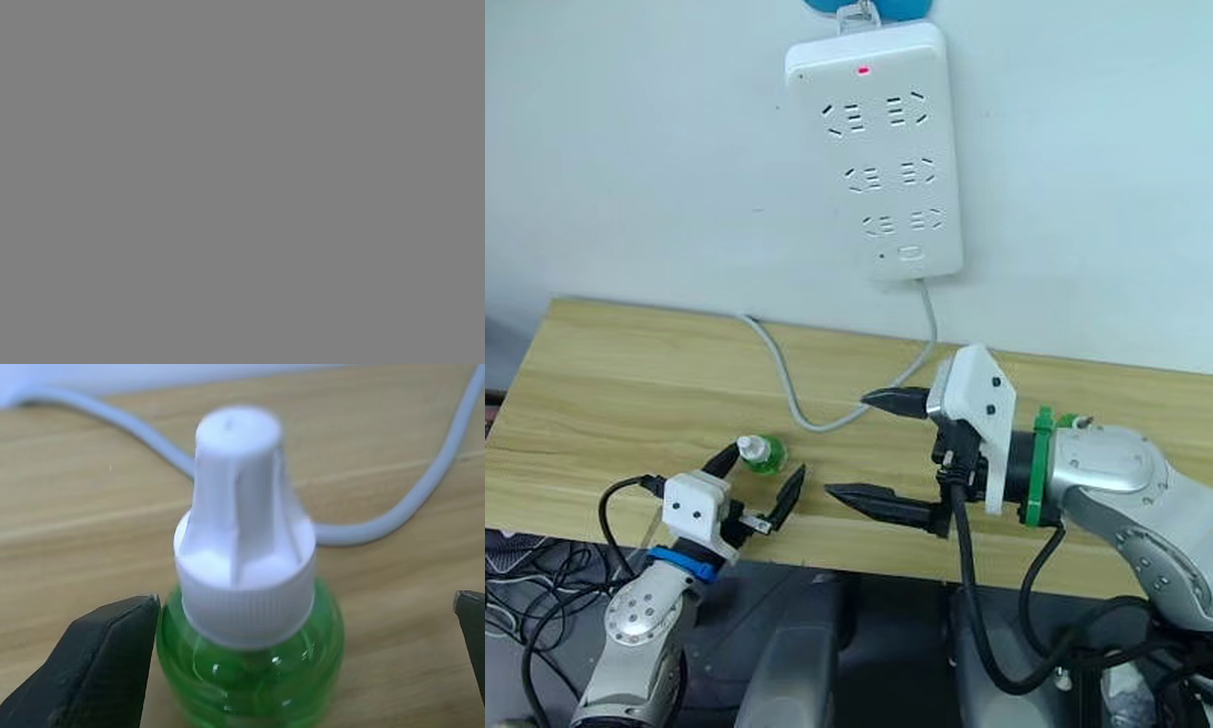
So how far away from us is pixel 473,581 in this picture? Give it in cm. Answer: 13.3 centimeters.
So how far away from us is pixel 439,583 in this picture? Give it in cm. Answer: 13.4 centimeters.
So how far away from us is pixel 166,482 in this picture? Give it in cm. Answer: 18.3 centimeters.
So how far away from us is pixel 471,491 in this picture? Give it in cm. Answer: 16.5 centimeters.
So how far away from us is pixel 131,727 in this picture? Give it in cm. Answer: 8.0 centimeters.
